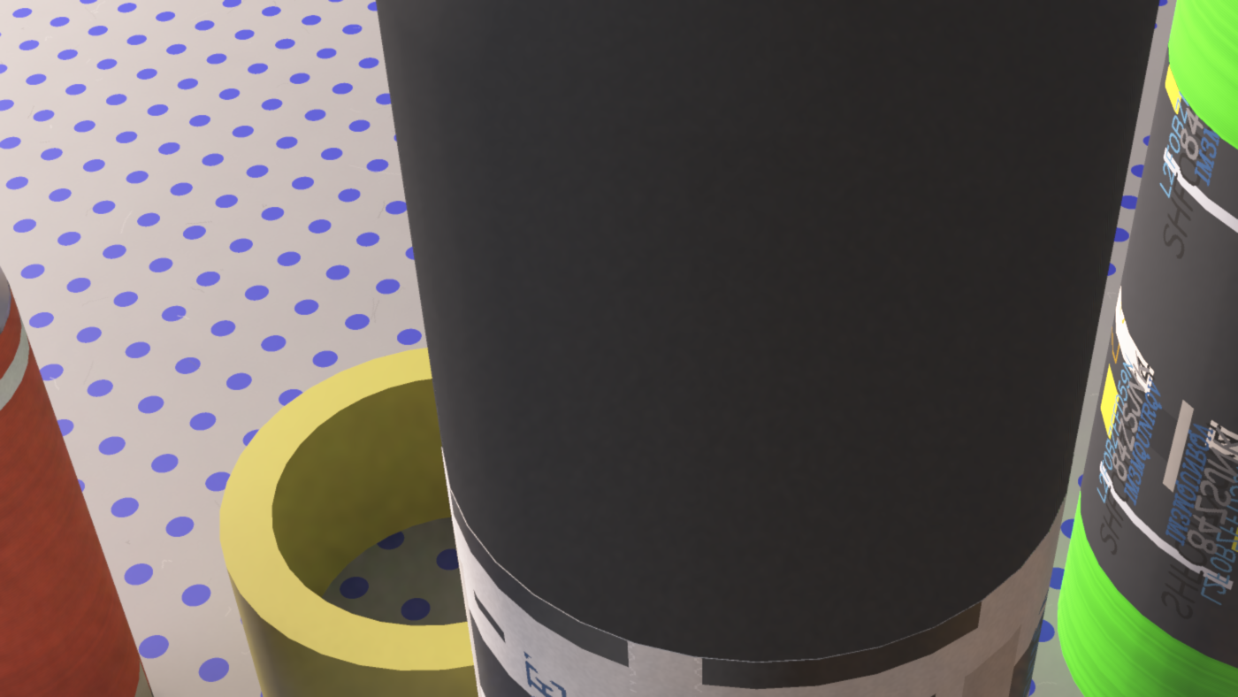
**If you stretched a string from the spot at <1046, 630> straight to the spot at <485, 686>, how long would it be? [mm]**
194

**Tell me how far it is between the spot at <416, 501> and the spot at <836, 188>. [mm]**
287

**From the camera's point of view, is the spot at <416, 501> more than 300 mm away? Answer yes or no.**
yes

